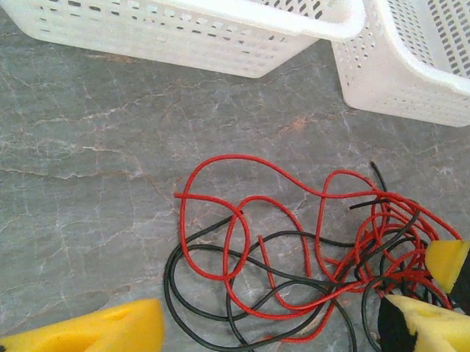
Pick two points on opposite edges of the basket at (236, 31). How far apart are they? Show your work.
Physical span ≈ 22.8 cm
Edges: (26, 33), (357, 33)
Span in pixels = 357 - 26 = 331 px
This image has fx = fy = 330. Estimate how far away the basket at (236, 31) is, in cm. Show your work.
Depth = focal length · physical span / span in pixels = 330 · 22.8 / 331 = 22.7 cm
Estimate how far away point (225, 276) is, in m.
0.230
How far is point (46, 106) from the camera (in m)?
0.227
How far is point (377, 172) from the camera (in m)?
0.343
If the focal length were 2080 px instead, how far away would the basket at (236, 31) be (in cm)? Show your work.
Depth = focal length · physical span / span in pixels = 2080 · 22.8 / 331 = 143.3 cm
